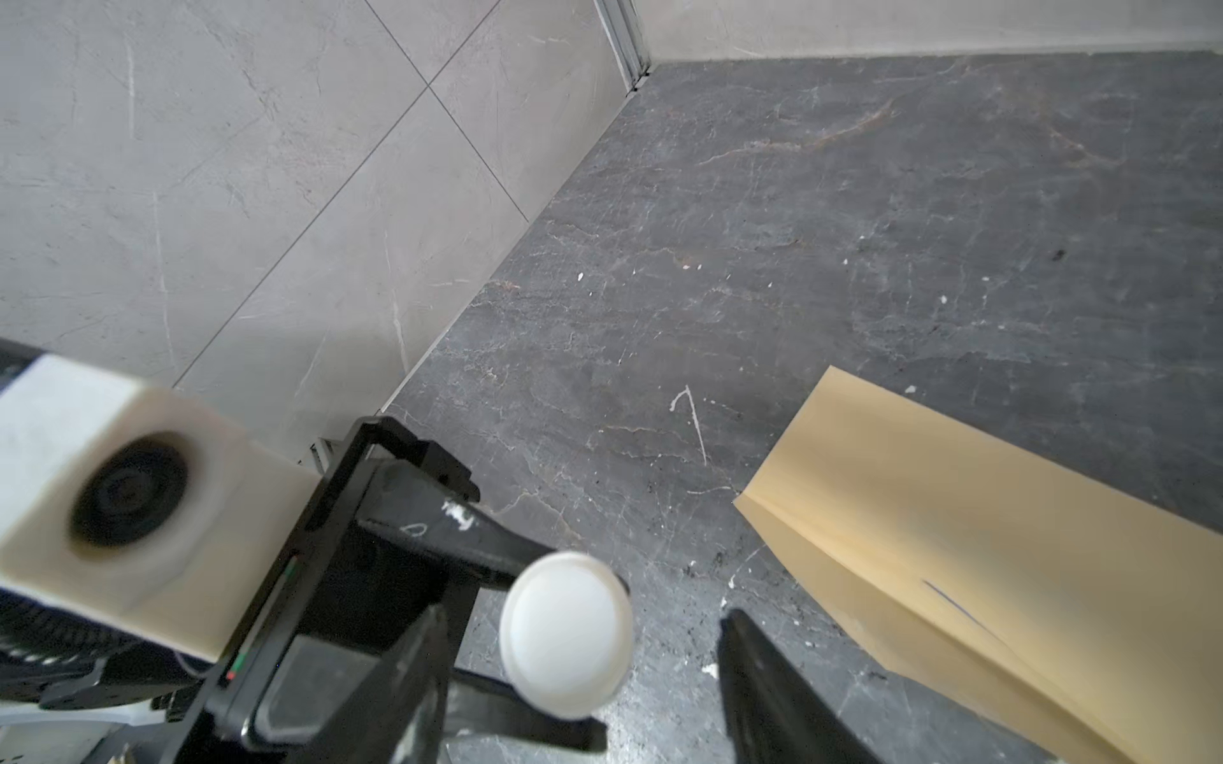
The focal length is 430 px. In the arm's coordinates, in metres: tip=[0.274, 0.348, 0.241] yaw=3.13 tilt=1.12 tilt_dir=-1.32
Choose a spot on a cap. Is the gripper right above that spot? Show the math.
Cap: at (565, 635)
Where the gripper would land: (579, 627)
Gap right in the image ≈ 0.009 m, ignoring height (the point only appears left of the landing spot because of the viewpoint)
Gap up in the image ≈ -0.004 m
Image right, in the arm's axes = (cos(yaw), sin(yaw)) = (cos(3.13), sin(3.13)) = (-1.000, 0.012)
Image up, in the arm's axes = (-sin(yaw), cos(yaw)) = (-0.012, -1.000)
Move = gap right × image right + gap up × image up = 0.009 × (-1.000, 0.012) + (-0.004) × (-0.012, -1.000) = (-0.009, 0.004) m
Goal = tip + move = (0.274, 0.348) + (-0.009, 0.004) = (0.265, 0.352) m
Distance to move = √((-0.009)² + 0.004²) = 0.010 m
Lined up (within 0.02 m)? 0.010 < 0.02, so yes
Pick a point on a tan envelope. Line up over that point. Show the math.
Tan envelope: at (992, 529)
Where the gripper would land: (579, 627)
Gap right in the image ≈ 0.142 m
Gap up in the image ≈ 0.056 m
Image right, in the arm's axes = (cos(yaw), sin(yaw)) = (cos(3.13), sin(3.13)) = (-1.000, 0.012)
Image up, in the arm's axes = (-sin(yaw), cos(yaw)) = (-0.012, -1.000)
Move = gap right × image right + gap up × image up = 0.142 × (-1.000, 0.012) + 0.056 × (-0.012, -1.000) = (-0.143, -0.054) m
Goal = tip + move = (0.274, 0.348) + (-0.143, -0.054) = (0.131, 0.294) m
Distance to move = √((-0.143)² + (-0.054)²) = 0.153 m
Lined up before moving (within 0.02 m)? 0.153 ≥ 0.02, so no
